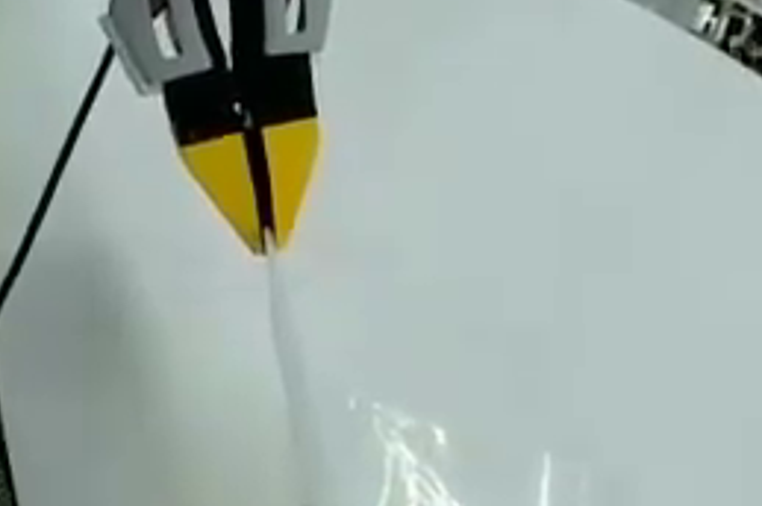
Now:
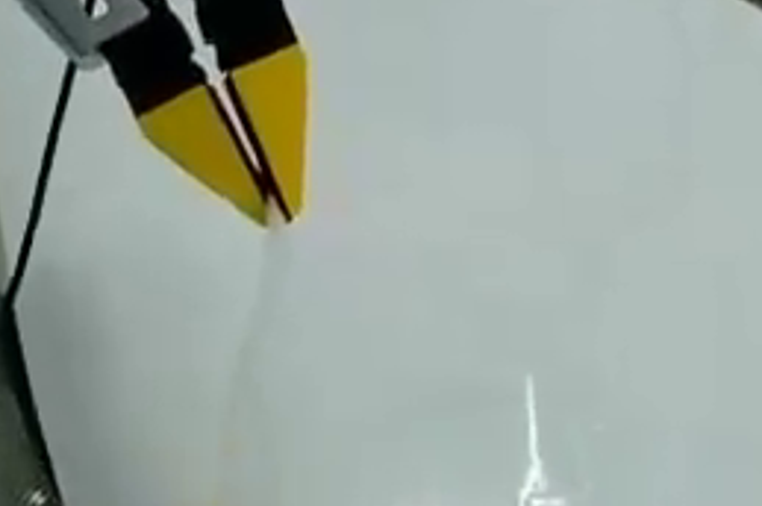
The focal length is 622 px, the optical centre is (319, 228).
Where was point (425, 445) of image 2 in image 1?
[410, 492]
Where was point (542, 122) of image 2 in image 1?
[546, 171]
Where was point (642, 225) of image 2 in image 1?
[640, 284]
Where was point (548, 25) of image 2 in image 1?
[556, 74]
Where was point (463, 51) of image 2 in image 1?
[470, 91]
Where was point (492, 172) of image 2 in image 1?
[494, 216]
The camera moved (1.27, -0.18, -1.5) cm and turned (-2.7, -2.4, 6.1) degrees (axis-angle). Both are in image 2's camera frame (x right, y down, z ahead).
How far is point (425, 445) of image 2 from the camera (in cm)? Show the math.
In image 1: (410, 492)
Lens distortion: too large to triangulate
Depth ≈ 25.9 cm
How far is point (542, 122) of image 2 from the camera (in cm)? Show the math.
In image 1: (546, 171)
Lens distortion: too large to triangulate
Depth ≈ 47.9 cm
